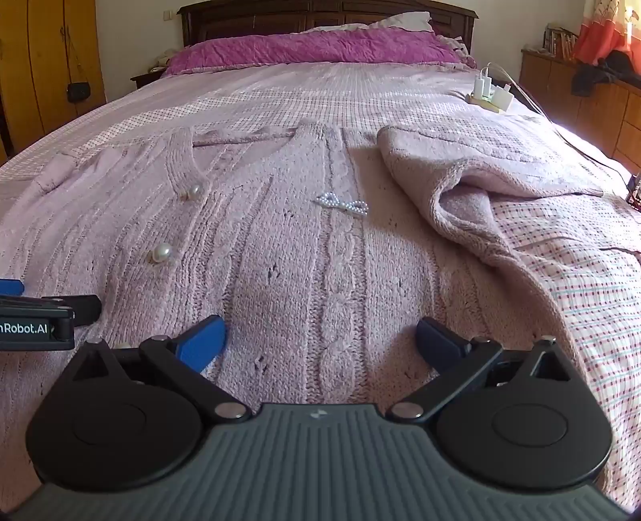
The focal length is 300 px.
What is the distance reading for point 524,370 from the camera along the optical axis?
2.47 inches

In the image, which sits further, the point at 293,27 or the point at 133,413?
the point at 293,27

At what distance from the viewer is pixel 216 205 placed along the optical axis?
198mm

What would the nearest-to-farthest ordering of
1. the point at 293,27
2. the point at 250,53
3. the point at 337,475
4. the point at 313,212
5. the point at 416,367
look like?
the point at 337,475 < the point at 416,367 < the point at 313,212 < the point at 250,53 < the point at 293,27

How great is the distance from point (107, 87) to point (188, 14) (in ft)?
3.374

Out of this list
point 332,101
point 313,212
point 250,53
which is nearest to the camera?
point 313,212

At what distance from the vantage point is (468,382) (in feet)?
0.209

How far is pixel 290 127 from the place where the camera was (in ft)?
0.975

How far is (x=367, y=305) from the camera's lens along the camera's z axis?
0.448 ft

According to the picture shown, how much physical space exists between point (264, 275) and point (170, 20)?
2.540 m

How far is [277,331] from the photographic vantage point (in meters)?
0.129

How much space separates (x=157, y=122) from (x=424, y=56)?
149.9 centimetres

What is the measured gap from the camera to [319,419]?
0.176 feet

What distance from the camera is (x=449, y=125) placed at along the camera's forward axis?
0.324 meters

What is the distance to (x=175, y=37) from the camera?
5.412ft

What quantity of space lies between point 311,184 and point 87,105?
8.930ft

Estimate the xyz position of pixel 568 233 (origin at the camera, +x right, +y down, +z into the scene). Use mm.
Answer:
(152, -11, 137)

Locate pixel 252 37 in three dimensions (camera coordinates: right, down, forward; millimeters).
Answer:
(-359, -1126, 1242)

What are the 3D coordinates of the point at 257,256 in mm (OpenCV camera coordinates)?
(-35, 2, 160)

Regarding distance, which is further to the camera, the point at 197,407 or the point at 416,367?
the point at 416,367

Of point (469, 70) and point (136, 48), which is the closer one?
point (469, 70)

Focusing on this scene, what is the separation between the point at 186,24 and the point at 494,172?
242.9 cm

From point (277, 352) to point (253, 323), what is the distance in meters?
0.019
